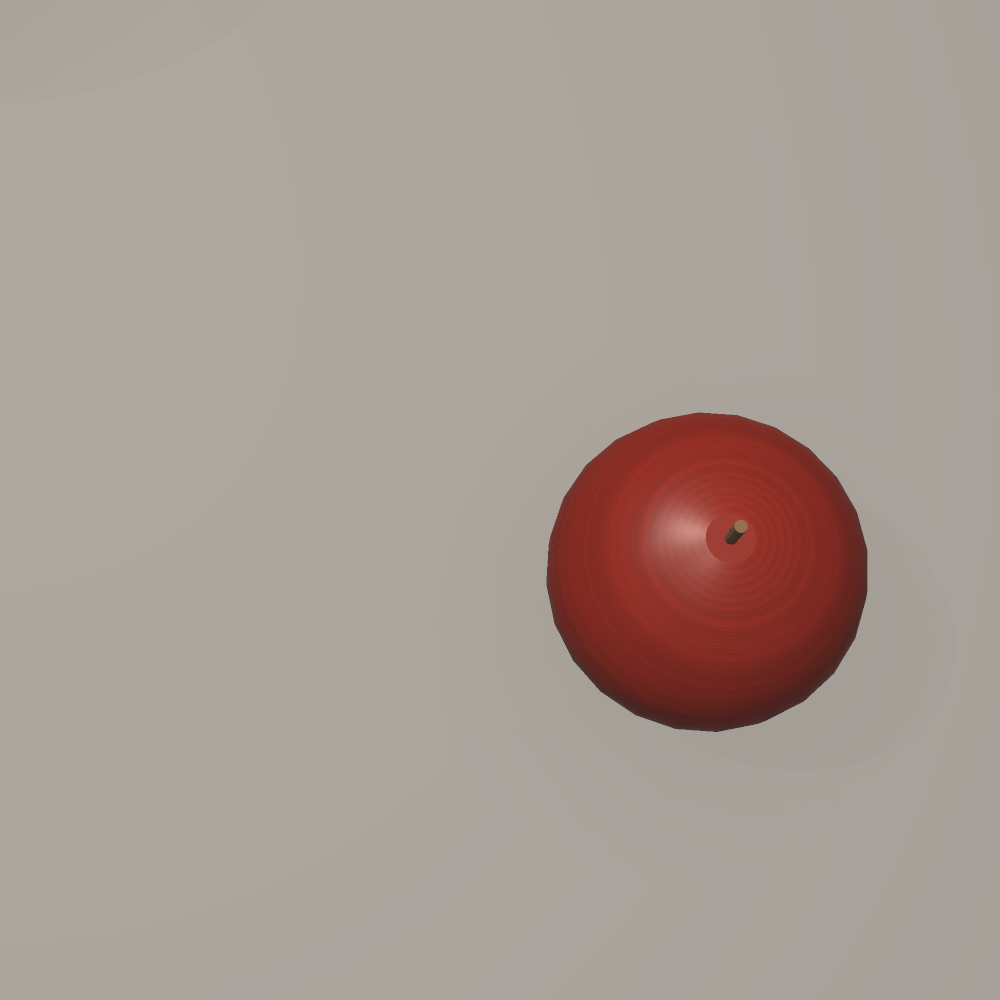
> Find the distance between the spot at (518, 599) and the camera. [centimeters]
31.0 centimeters.
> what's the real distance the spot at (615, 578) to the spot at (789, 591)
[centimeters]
3.4 centimeters.
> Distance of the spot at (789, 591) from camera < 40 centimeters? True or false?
True.
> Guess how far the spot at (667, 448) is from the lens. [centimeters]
26.1 centimeters.
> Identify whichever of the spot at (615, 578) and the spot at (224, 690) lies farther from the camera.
The spot at (224, 690).
